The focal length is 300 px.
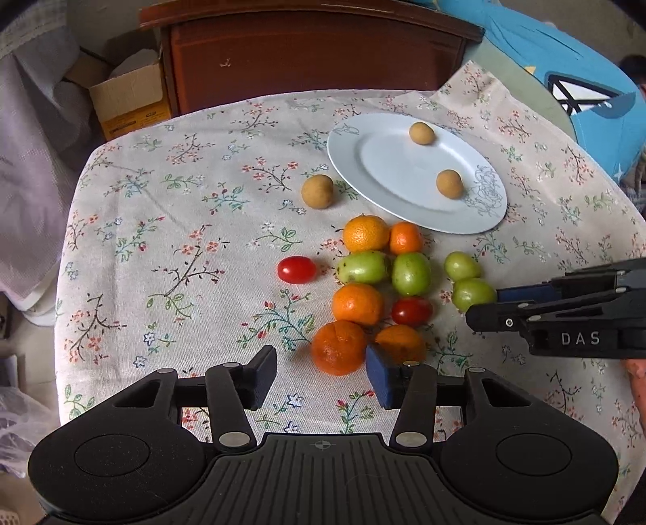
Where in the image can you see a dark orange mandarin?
[338, 352]

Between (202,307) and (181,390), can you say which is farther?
(202,307)

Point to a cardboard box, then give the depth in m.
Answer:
[129,101], 0.346 m

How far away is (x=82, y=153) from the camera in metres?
0.356

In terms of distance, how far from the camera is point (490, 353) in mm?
192

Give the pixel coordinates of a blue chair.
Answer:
(585,89)

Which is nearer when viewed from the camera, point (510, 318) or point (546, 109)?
point (510, 318)

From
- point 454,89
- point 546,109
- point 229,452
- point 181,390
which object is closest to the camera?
point 229,452

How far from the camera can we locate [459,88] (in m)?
0.383

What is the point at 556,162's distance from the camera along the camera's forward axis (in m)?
0.304

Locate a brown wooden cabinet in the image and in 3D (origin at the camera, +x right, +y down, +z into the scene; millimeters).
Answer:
[306, 53], at (-22, -291, 308)

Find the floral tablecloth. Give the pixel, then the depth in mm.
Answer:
[181,225], 228 mm

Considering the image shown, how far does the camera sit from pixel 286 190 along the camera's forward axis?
0.262 meters

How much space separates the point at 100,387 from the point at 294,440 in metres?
0.162

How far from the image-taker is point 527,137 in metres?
0.333

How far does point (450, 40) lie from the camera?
0.336 meters

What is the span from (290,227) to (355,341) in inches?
4.45

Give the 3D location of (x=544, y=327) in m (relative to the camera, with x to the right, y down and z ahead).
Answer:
(0.106, 0.023, 0.116)

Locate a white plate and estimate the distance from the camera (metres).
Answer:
(387, 170), 0.289 metres

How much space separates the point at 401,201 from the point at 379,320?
0.126m

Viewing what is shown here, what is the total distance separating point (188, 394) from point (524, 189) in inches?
16.62

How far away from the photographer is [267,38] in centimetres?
27.3

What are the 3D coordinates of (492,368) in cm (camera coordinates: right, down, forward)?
(12.1, 6.4, 18.5)
